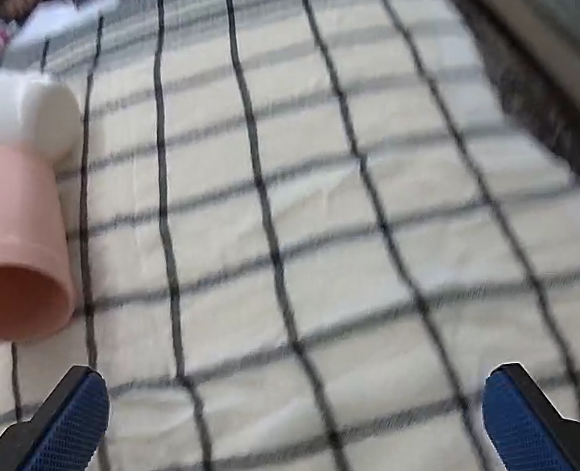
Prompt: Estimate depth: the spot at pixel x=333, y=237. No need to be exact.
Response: About 257 mm

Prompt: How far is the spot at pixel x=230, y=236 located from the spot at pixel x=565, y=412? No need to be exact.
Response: About 193 mm

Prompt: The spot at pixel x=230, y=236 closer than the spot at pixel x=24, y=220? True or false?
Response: False

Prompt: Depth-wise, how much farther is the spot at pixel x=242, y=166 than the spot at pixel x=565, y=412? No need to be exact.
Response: About 104 mm

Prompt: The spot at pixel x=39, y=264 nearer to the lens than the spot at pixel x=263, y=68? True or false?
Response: True

